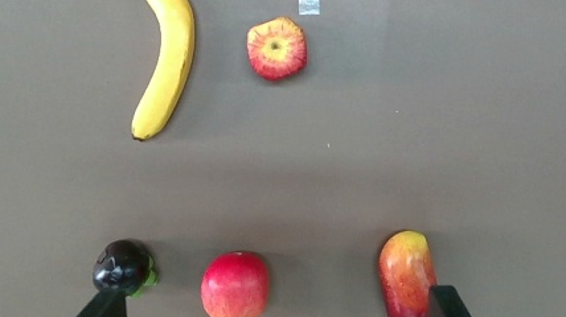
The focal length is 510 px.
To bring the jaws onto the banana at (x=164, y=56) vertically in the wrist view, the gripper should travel 0.082 m up.
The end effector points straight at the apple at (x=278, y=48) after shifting 0.027 m left and 0.090 m up.
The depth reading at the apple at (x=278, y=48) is 0.535 m.
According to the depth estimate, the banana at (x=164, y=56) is 0.558 m from the camera.
